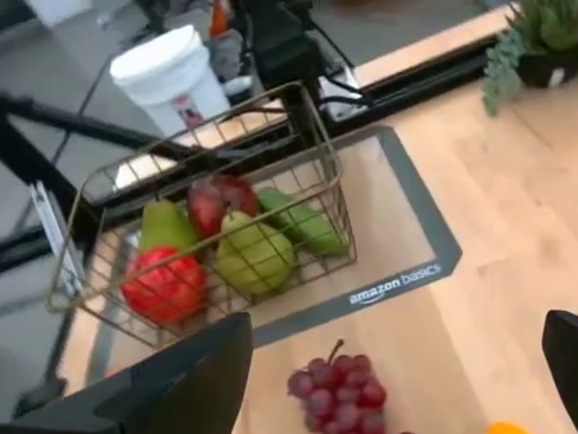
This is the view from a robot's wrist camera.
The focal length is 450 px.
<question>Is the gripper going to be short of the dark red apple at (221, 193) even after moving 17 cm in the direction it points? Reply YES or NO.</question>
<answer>YES.</answer>
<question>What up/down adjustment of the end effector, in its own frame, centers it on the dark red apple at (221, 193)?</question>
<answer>5.7 cm down.</answer>
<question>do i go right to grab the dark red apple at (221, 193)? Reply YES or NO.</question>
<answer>NO.</answer>
